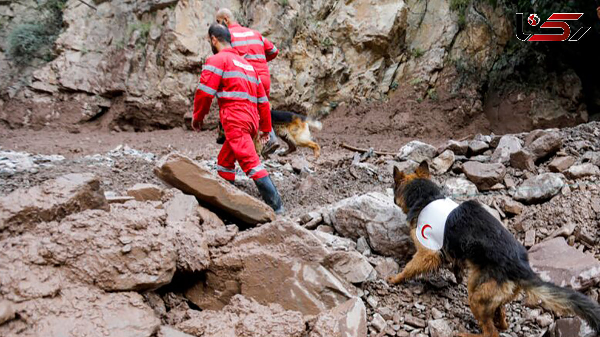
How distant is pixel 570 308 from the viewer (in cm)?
237

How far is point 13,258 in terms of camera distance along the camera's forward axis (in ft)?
7.34

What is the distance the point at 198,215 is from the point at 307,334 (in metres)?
1.56

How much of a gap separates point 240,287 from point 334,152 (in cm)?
600

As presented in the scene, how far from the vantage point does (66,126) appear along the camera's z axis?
935cm

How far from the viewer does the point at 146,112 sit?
9.79 metres

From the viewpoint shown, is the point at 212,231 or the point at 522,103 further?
the point at 522,103

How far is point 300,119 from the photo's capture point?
612 centimetres

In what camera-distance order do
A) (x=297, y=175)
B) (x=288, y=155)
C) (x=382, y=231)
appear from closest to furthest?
(x=382, y=231)
(x=297, y=175)
(x=288, y=155)

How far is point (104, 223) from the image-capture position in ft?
8.30

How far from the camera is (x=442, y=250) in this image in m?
3.12

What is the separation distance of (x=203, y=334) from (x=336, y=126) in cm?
840

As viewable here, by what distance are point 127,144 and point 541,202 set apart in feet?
24.8

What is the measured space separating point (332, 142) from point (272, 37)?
3144 millimetres

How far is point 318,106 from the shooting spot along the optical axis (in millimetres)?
10719

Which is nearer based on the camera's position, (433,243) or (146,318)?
(146,318)

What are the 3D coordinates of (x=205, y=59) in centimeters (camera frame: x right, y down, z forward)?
(-231, -266, 981)

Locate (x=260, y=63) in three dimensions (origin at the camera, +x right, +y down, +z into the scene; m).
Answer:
(-0.55, -1.47, 5.61)

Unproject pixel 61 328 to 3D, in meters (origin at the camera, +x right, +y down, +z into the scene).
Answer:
(-1.19, 0.80, 2.00)

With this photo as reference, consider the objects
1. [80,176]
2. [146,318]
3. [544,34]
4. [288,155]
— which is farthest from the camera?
[544,34]

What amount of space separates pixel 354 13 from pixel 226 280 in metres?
9.48

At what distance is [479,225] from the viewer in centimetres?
289

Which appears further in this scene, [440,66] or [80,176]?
[440,66]
